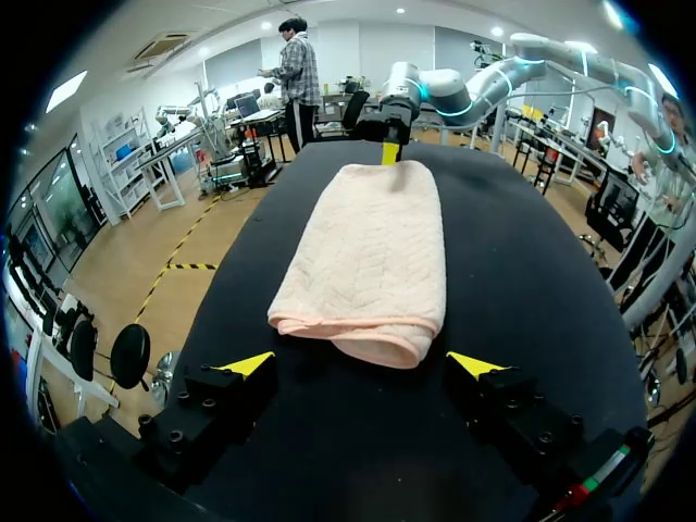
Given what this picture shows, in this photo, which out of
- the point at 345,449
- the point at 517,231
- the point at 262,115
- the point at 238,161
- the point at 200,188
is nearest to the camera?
the point at 345,449

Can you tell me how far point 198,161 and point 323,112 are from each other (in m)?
1.991

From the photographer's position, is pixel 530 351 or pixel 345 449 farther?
pixel 530 351

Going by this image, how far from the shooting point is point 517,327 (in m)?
0.215

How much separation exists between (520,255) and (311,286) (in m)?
0.309

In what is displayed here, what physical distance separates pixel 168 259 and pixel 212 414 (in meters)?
2.024

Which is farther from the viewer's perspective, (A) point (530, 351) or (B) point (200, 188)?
(B) point (200, 188)

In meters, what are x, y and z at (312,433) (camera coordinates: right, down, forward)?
(-0.038, 0.140, 0.158)

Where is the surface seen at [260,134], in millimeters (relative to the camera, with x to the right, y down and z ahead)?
(-1405, -1957, 2713)

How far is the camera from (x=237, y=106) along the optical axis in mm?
1434

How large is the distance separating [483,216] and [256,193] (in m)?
2.063

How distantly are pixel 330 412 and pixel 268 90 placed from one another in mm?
4101

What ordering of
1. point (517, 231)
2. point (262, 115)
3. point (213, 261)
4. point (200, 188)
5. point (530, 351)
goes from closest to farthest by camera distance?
point (530, 351), point (517, 231), point (213, 261), point (262, 115), point (200, 188)

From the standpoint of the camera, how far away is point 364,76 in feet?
8.389

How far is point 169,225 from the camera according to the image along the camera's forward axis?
1743 mm

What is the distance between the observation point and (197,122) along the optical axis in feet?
5.085

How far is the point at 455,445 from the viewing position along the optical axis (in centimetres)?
14.2

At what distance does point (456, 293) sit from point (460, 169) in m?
0.405

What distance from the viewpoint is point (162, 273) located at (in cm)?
130.9

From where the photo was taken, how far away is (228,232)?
1.564 m

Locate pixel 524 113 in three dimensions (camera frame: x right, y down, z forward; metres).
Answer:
(2.733, -2.548, 2.353)

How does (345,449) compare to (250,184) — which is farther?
(250,184)

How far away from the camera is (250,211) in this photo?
5.696 ft
